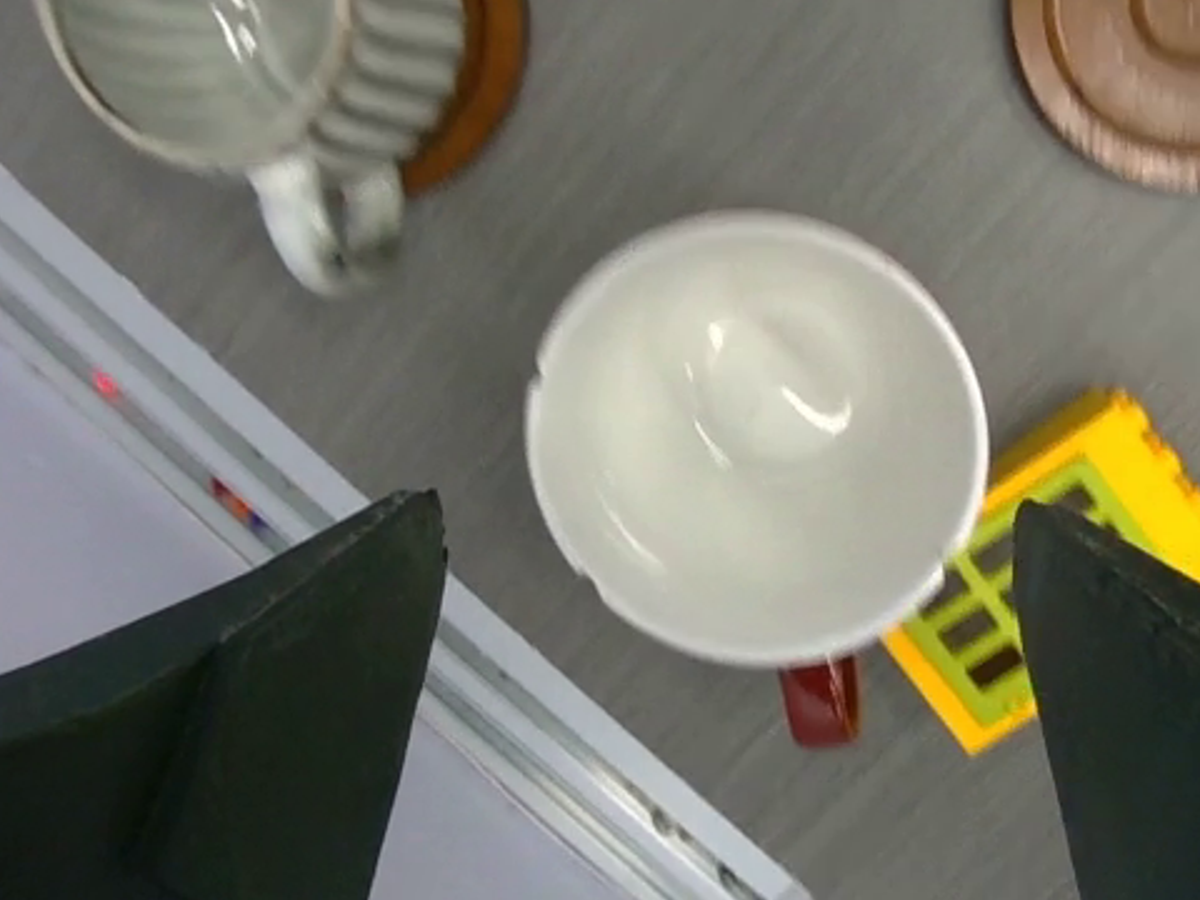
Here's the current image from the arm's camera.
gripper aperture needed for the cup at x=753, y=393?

About 11.1 centimeters across.

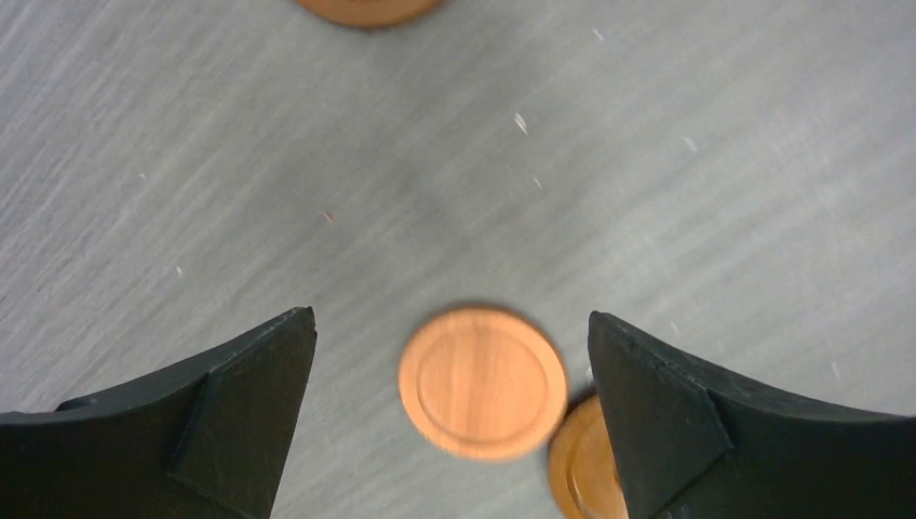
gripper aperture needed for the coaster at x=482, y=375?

About 8.8 centimeters across.

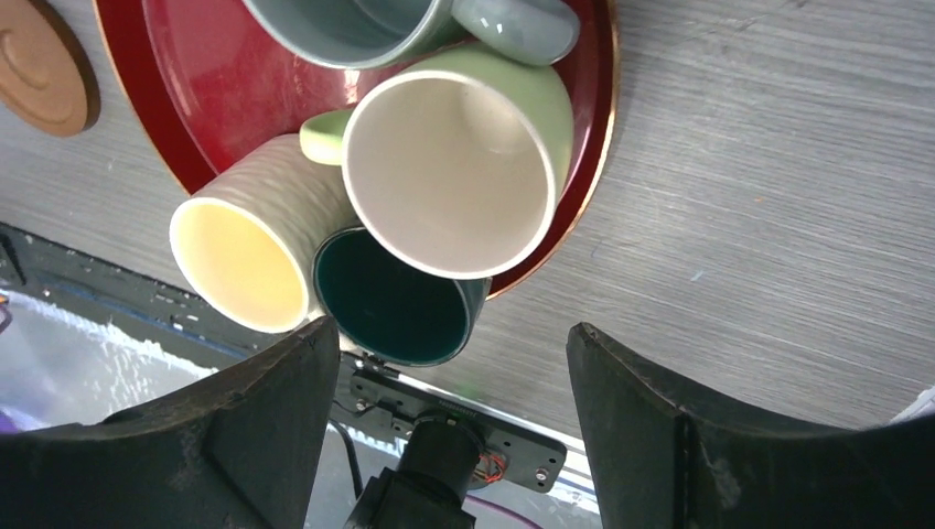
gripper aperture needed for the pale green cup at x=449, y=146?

About 9.3 centimeters across.

